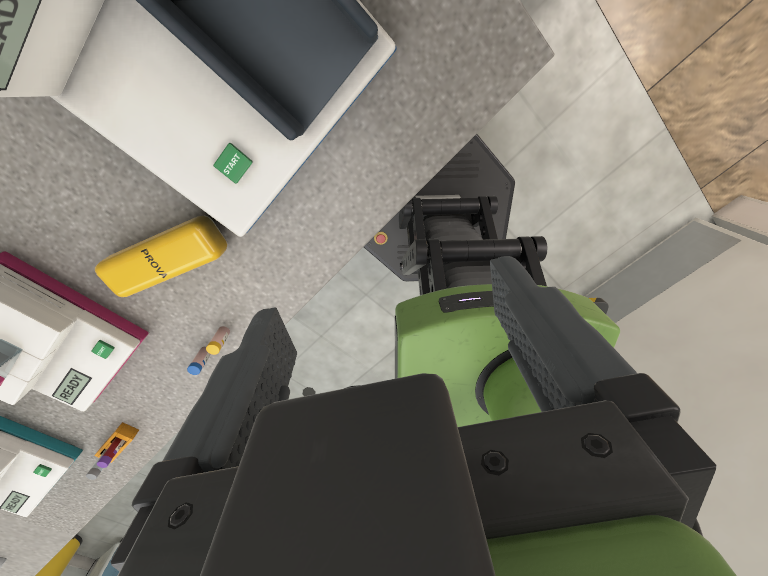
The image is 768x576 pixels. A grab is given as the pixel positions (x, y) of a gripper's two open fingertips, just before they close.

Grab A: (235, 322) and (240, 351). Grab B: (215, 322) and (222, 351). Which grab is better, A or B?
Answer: B

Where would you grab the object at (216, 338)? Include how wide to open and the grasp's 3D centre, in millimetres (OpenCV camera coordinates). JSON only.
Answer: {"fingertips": [[208, 331], [231, 342]], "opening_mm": 41, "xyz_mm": [-273, 82, 579]}

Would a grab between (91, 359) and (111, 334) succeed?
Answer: Yes

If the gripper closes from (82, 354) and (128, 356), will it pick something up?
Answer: No

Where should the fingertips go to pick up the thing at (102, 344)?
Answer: [[79, 346], [127, 351]]

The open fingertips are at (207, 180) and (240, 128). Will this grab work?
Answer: Yes

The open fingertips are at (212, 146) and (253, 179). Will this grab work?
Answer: Yes

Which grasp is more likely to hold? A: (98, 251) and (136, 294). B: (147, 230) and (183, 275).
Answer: B

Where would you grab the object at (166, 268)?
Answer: [[147, 229], [184, 276]]

